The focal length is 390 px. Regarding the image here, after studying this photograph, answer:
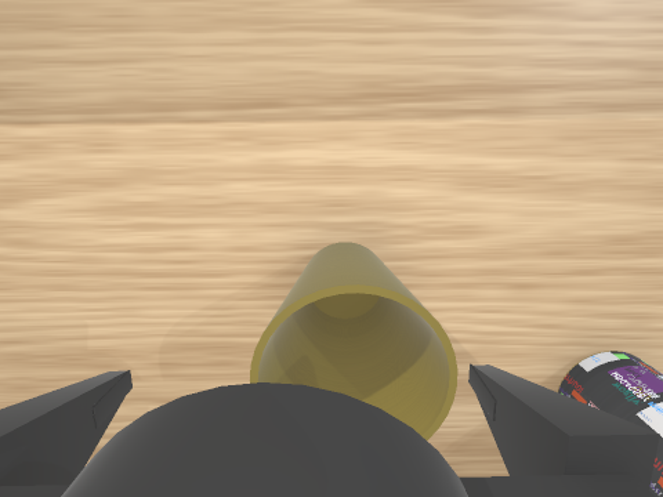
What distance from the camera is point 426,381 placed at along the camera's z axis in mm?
160

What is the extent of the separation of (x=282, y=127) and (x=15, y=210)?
170mm

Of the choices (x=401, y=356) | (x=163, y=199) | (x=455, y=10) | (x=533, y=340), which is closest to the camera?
(x=401, y=356)

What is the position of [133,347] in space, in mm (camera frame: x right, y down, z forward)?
(-132, 66, 259)

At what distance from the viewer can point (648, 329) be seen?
254mm

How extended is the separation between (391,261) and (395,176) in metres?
0.053

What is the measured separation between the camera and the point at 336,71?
217 millimetres

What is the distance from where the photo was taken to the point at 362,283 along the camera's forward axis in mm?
133

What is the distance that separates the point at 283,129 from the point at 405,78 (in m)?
0.075

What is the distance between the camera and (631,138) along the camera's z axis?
0.224 m

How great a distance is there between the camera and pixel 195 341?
0.847 feet

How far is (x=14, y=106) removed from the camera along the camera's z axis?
0.222m

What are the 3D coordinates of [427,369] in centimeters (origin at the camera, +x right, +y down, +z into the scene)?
(4.0, 5.1, 16.1)

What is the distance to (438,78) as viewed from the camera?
21.7 centimetres

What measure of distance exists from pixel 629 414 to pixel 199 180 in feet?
0.904

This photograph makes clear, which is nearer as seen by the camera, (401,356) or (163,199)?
(401,356)

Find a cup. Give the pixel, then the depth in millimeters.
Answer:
[361, 340], 224 millimeters

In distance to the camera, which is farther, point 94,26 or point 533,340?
point 533,340
